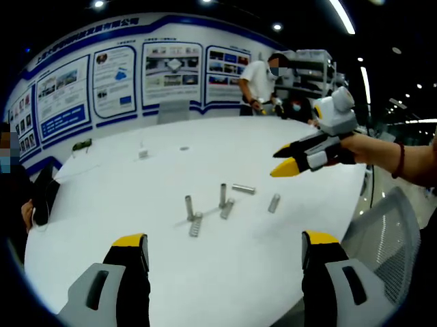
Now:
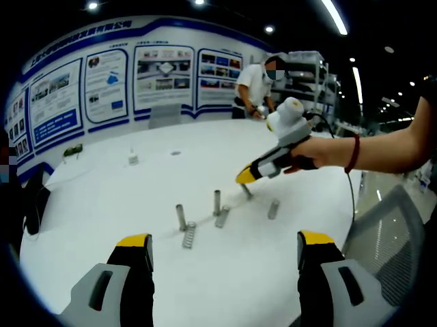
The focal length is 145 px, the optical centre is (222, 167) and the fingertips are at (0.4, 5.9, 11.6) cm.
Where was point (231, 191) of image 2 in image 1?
[236, 184]
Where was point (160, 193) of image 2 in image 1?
[169, 186]
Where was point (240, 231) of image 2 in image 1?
[243, 224]
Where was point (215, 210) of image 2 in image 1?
[221, 203]
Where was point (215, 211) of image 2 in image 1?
[221, 203]
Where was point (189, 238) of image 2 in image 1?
[196, 227]
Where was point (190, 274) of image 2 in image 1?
[195, 262]
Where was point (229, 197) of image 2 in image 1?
[234, 191]
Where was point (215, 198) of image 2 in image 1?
[221, 191]
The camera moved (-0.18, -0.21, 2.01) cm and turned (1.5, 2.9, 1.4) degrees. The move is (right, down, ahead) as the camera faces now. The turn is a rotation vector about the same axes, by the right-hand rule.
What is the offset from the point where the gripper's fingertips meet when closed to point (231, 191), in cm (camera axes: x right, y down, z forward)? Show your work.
Same point in image 1: (236, 184)
Lens distortion: small
Corrected for the turn = (236, 184) rotated by (-1.5, -2.9, -1.4) degrees = (229, 188)
Disparity in y = 188 - 191 = -3 px, too small to triangulate
Estimated depth ≈ 35.7 cm
Right of the camera ≈ 2.4 cm
Down from the camera ≈ 6.0 cm
Offset = (right, down, depth) - fingertips = (2.4, 6.0, 35.7) - (0.4, 5.9, 11.6) = (2.0, 0.1, 24.1) cm
If I closed now, would that point be between the fingertips? no
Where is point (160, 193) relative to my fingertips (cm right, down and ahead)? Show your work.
Same point in image 1: (169, 186)
Lens distortion: small
Corrected for the turn = (169, 186) rotated by (-1.5, -2.9, -1.4) degrees = (161, 192)
Disparity in x = 161 - 160 = 1 px, too small to triangulate
Estimated depth ≈ 33.2 cm
Right of the camera ≈ -15.4 cm
Down from the camera ≈ 6.6 cm
Offset = (right, down, depth) - fingertips = (-15.4, 6.6, 33.2) - (0.4, 5.9, 11.6) = (-15.8, 0.7, 21.6) cm
If I closed now, would that point be between the fingertips? no
